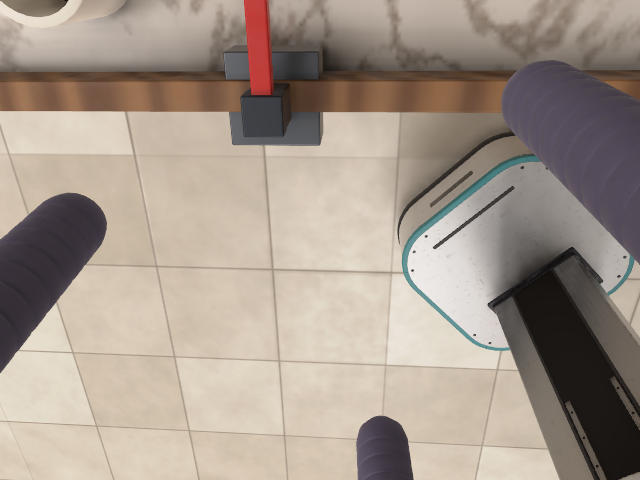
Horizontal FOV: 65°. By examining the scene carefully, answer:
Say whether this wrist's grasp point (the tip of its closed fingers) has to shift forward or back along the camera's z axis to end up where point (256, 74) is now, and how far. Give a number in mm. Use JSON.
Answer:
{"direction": "forward", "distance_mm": 278}

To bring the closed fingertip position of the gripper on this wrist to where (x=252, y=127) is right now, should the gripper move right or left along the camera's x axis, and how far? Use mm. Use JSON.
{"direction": "left", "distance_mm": 60}

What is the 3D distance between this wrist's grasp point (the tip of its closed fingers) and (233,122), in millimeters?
388

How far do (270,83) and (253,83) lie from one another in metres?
0.014

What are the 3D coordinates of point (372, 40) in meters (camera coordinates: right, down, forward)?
(0.052, -0.196, 0.495)

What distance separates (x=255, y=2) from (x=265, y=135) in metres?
0.105

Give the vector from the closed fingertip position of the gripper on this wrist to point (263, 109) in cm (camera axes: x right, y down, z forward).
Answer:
(-5.0, -11.8, 28.8)

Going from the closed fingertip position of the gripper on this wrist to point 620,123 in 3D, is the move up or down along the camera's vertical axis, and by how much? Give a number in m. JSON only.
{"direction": "up", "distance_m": 0.023}

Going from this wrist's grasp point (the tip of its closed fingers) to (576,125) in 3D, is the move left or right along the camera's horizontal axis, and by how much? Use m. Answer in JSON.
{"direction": "right", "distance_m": 0.038}

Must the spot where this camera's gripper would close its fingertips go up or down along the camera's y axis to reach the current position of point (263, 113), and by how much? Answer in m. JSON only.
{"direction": "up", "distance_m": 0.115}

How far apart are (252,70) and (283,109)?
0.041 m

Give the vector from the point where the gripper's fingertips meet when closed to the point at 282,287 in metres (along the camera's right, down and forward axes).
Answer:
(-0.130, 0.156, 1.585)

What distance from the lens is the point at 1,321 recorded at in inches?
3.50

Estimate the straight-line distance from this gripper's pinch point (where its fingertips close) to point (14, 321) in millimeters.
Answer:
76

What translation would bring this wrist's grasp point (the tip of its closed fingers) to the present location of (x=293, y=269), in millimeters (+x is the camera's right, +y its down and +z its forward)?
(-91, 92, 1547)

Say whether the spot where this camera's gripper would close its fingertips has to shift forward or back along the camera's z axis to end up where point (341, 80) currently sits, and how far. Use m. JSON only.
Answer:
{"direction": "forward", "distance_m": 0.327}

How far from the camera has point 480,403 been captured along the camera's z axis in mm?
1910

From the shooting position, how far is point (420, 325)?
5.768 feet

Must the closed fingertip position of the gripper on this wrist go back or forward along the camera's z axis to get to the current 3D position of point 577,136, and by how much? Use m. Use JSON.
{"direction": "back", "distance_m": 0.063}

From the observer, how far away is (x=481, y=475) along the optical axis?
2101 millimetres
